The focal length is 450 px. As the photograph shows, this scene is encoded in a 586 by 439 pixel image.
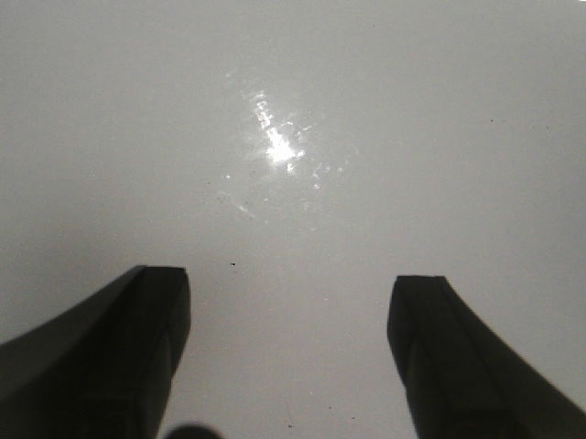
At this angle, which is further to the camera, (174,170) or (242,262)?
(174,170)

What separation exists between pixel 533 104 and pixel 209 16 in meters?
0.299

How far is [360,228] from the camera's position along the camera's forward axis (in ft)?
1.105

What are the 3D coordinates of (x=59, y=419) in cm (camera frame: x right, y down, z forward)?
(-3.6, 3.4, 6.9)

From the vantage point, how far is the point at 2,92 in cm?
40.8

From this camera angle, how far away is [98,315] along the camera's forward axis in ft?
0.291

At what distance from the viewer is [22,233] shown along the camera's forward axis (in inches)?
13.86

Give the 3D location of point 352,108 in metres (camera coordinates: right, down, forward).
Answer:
(0.050, -0.077, 0.379)

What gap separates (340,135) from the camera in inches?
14.53

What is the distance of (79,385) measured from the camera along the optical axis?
0.241 feet

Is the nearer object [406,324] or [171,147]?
[406,324]

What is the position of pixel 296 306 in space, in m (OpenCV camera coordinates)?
(0.002, 0.076, 0.317)

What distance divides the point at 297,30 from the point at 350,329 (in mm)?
270

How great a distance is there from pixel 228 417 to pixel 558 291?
0.778ft

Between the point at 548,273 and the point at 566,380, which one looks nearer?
the point at 566,380

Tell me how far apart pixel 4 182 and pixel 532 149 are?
425 mm

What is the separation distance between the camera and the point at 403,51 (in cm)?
39.9

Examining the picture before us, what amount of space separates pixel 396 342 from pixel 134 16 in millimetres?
430

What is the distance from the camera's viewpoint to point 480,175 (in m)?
0.348

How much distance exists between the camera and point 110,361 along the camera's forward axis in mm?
79

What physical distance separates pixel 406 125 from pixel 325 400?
0.714ft

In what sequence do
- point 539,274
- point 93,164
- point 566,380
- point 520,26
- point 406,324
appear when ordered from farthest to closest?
point 520,26 → point 93,164 → point 539,274 → point 566,380 → point 406,324

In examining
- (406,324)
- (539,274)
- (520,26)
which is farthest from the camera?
(520,26)
